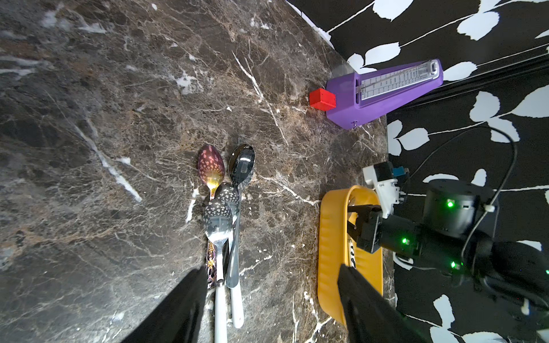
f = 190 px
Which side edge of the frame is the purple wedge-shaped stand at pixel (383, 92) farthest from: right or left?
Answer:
left
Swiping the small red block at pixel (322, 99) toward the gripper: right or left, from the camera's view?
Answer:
left
